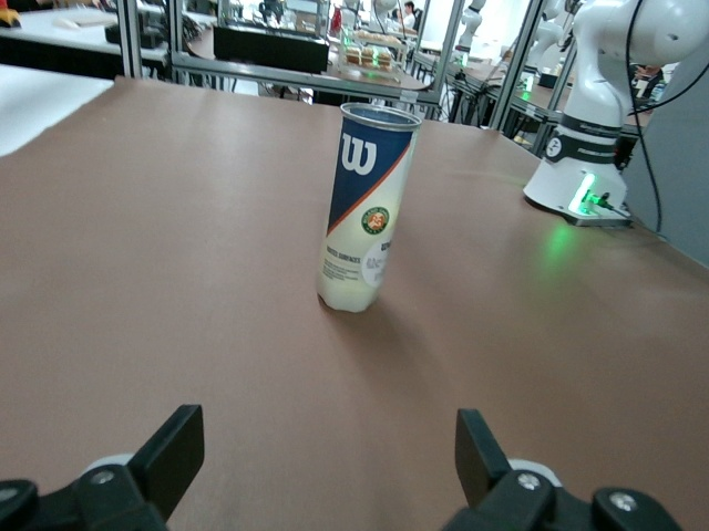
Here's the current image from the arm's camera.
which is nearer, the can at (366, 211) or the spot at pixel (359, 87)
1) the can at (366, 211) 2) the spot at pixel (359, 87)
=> 1
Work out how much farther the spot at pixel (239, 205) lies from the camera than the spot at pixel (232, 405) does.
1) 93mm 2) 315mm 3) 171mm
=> 2
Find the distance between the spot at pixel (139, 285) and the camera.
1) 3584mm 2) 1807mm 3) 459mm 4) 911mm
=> 3
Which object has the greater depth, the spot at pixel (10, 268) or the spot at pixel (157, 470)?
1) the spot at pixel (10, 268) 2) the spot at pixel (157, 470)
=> 1
